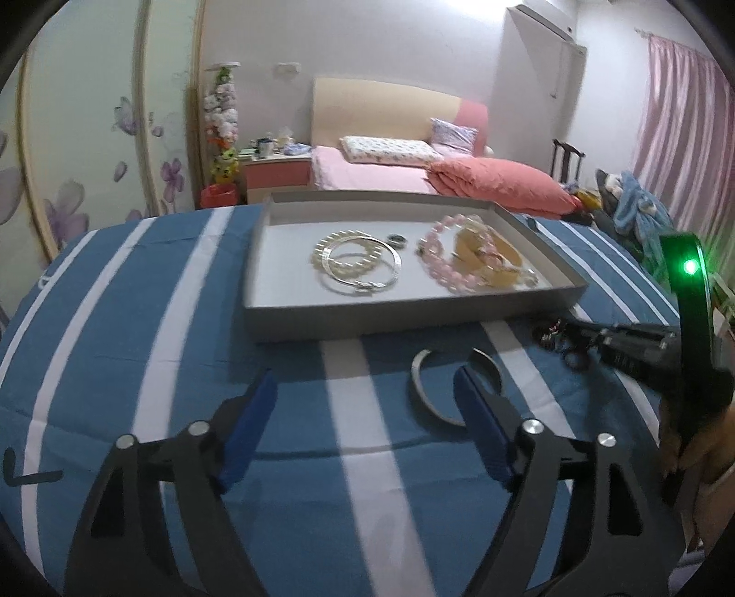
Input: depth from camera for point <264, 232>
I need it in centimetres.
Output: ~28.0 centimetres
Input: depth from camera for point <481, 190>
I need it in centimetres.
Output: ~109.4 centimetres
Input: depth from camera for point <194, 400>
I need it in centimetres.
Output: ~14.3 centimetres
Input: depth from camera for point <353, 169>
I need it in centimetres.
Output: ~151.8 centimetres
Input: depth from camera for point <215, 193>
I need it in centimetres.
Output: ~164.1 centimetres
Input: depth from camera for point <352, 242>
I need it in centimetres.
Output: ~29.3 centimetres
